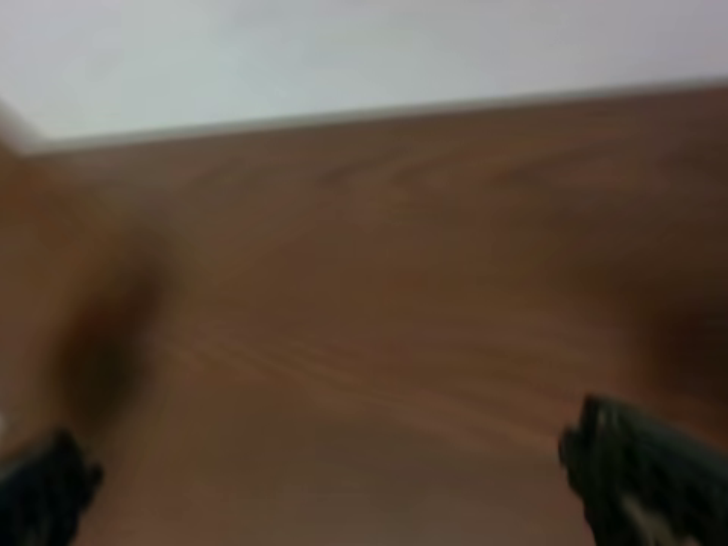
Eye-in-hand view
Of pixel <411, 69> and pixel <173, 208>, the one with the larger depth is pixel <173, 208>.
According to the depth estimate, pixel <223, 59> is fifty-seven centimetres from the camera.
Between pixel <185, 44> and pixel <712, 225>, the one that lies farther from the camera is pixel <185, 44>.
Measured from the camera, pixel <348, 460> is thirty-eight centimetres away.
